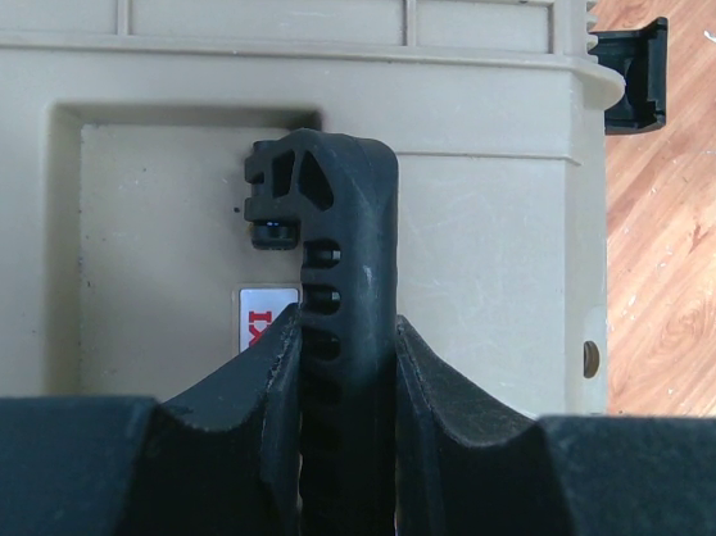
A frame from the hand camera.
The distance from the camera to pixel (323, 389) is 11 centimetres.
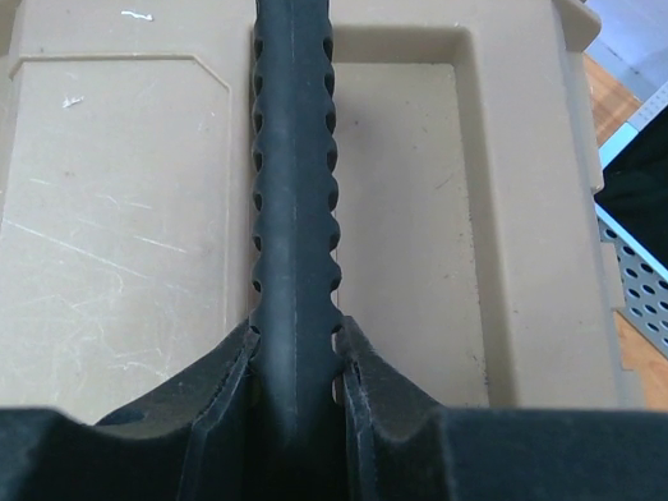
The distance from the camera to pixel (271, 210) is 11 centimetres.
